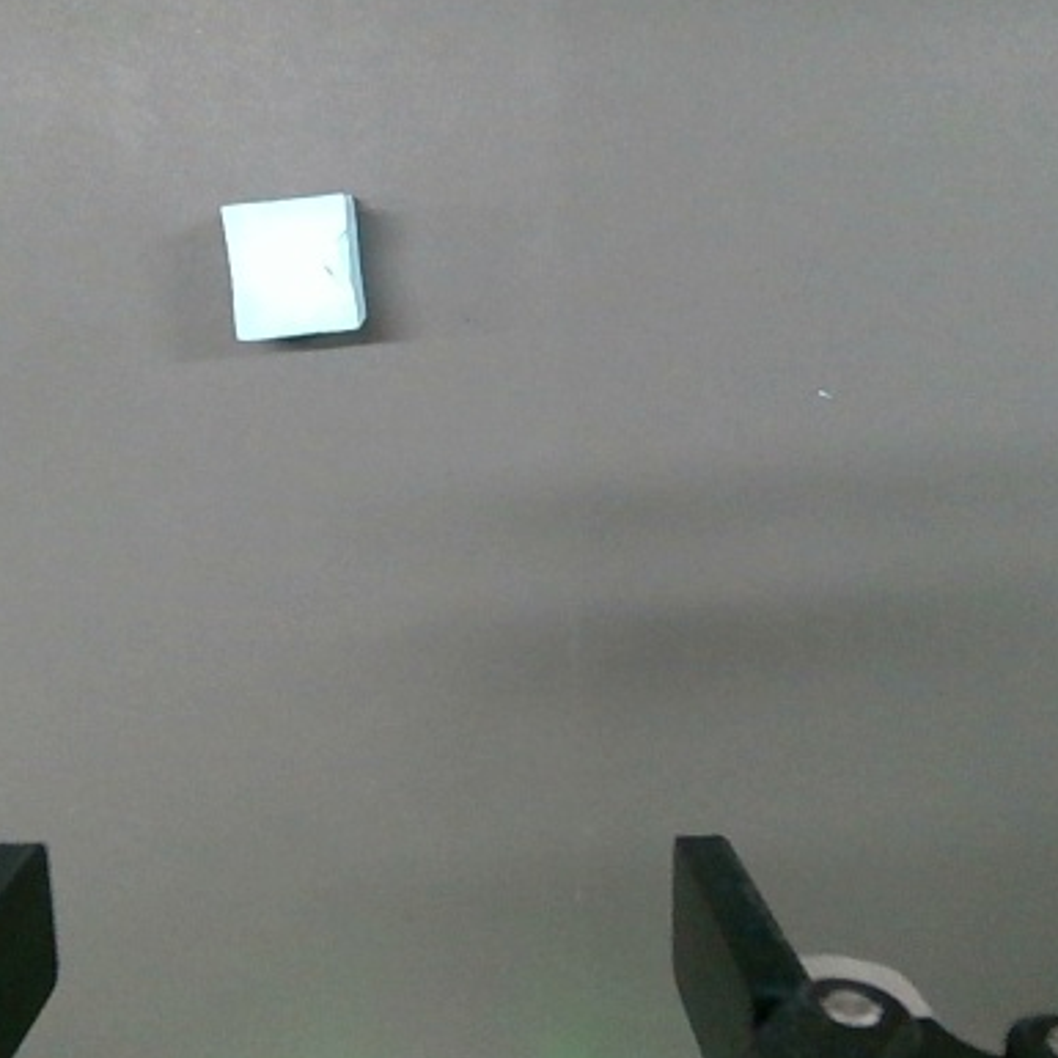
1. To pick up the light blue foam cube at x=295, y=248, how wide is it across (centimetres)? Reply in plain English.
Edge to edge, the light blue foam cube at x=295, y=248 spans 5.9 centimetres.
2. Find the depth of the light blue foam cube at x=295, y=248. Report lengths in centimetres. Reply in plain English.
The light blue foam cube at x=295, y=248 appears at a camera distance of 49.7 centimetres.
